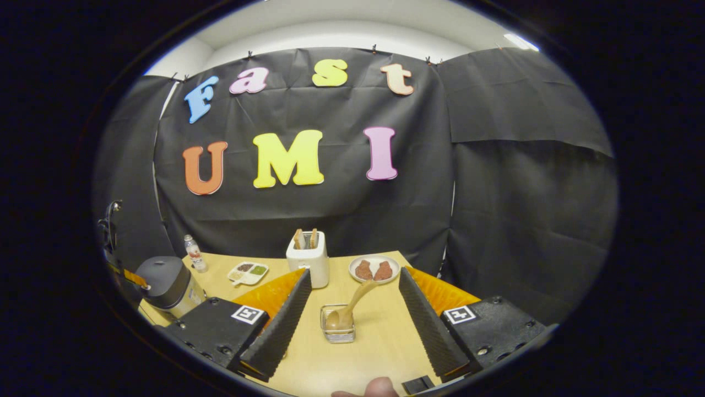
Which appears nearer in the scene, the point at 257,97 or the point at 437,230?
the point at 257,97

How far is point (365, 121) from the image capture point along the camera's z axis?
2.884 feet

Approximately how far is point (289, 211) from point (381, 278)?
22.18 inches

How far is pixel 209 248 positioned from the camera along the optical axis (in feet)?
2.441

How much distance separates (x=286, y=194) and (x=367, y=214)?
1.416 ft

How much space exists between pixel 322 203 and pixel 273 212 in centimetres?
25.8

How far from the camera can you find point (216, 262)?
62.9 centimetres

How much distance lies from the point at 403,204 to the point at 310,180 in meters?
0.519

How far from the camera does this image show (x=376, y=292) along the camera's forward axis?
52.2cm

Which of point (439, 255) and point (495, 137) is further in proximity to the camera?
point (439, 255)

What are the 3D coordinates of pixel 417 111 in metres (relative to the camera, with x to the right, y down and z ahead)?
(0.377, -0.613, 0.888)

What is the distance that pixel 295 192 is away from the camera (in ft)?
2.794

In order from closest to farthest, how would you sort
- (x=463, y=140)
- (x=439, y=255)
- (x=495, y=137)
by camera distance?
1. (x=495, y=137)
2. (x=463, y=140)
3. (x=439, y=255)

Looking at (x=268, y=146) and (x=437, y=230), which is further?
(x=437, y=230)

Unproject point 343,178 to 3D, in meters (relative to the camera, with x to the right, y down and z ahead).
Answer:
(-0.051, -0.134, 0.880)

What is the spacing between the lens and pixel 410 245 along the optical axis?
0.990m

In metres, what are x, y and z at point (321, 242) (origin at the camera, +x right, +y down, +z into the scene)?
(-0.114, 0.163, 0.607)

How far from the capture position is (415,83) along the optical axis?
892mm

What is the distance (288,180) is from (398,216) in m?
0.623

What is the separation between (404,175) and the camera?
3.086 feet

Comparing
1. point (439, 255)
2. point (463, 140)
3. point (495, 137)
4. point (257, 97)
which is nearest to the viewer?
point (495, 137)

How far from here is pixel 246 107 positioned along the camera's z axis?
709 mm

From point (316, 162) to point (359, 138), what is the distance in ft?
0.883
